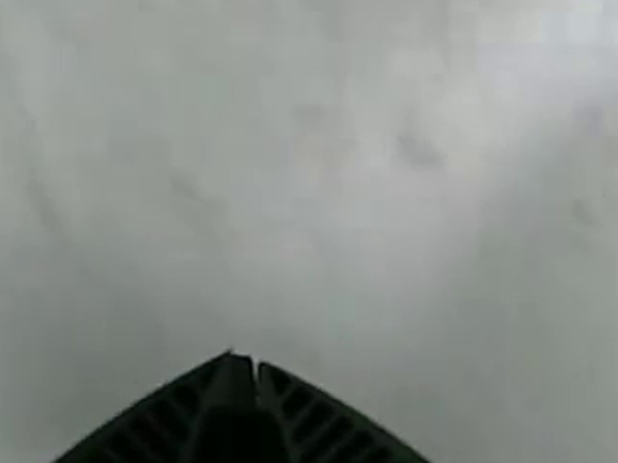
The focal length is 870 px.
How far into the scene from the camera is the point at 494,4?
0.454ft

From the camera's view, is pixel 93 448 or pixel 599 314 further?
pixel 599 314

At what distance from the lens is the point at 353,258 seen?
0.14 m

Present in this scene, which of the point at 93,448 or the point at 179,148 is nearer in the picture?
the point at 93,448

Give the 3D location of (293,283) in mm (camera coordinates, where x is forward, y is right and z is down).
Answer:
(145, -3, 9)

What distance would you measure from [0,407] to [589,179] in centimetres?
10.5

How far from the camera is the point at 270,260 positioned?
144 mm

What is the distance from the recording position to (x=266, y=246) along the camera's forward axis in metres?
0.14

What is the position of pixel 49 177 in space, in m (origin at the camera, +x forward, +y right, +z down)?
(0.142, -0.042, -0.009)

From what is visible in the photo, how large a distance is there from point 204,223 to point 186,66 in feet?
0.08

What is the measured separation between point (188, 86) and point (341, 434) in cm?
6.1

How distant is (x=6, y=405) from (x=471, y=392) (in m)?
0.08

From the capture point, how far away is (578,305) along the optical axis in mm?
145

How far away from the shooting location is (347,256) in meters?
0.14

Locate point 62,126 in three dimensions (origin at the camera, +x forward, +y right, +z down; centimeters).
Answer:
(14.0, -3.9, -1.7)

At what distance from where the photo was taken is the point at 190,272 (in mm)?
144

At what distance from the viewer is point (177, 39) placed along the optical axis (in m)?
0.14

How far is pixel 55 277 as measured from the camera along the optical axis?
144mm

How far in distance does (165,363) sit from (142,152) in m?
0.04

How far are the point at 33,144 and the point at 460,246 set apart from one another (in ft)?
0.23
